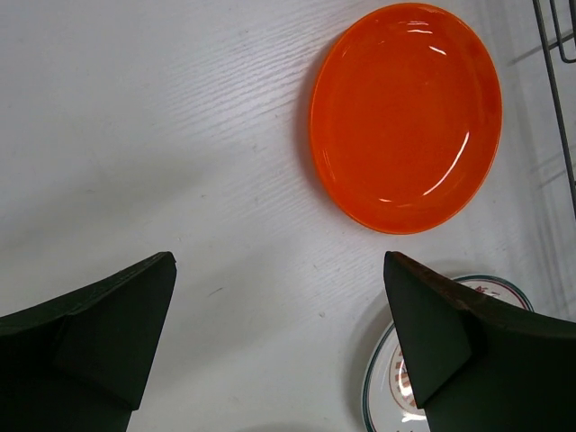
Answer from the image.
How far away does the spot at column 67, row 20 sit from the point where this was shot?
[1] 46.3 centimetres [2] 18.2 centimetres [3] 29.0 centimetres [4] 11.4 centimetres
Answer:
[2] 18.2 centimetres
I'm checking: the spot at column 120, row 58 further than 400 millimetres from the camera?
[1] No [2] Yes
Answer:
[1] No
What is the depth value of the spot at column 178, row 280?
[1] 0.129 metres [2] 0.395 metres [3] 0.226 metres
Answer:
[3] 0.226 metres
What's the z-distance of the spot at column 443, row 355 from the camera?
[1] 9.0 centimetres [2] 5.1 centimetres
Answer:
[1] 9.0 centimetres
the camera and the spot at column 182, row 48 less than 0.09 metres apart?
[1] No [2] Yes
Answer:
[1] No
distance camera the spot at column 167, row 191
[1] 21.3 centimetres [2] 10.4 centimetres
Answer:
[1] 21.3 centimetres
